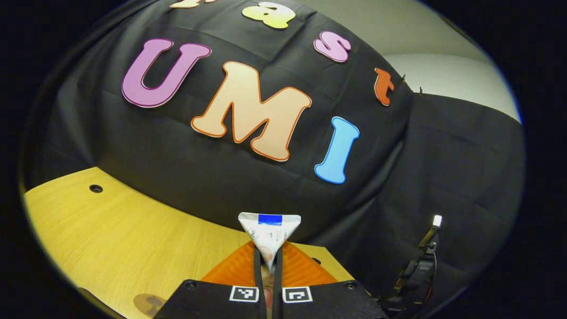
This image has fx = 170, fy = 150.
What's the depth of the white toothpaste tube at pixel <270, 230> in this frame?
12.3 cm.

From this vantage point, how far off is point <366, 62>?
67.2 cm.

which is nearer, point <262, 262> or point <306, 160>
Point <262, 262>.

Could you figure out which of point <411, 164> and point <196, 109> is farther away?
Point <411, 164>.

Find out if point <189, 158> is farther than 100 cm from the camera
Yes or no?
No.

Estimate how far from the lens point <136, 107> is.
39.4 cm.

